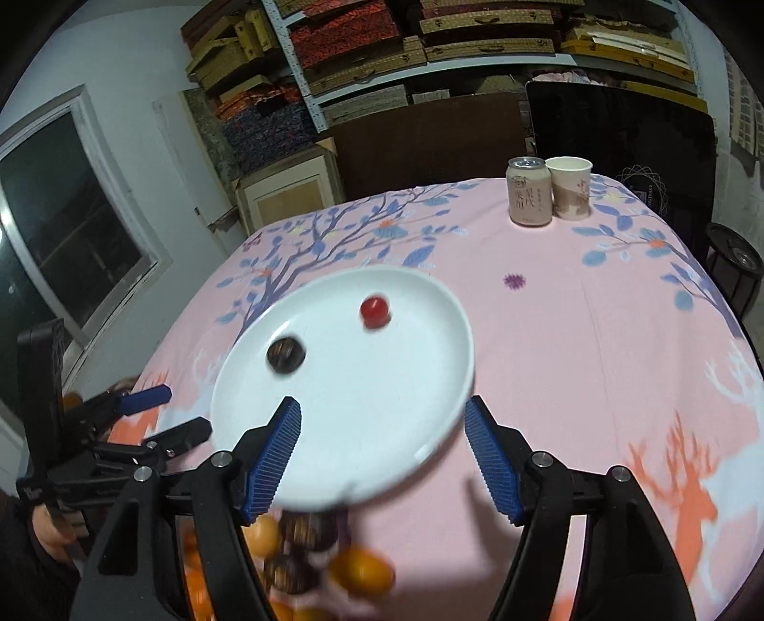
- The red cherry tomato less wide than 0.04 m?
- Yes
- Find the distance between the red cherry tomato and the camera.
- Approx. 0.285 m
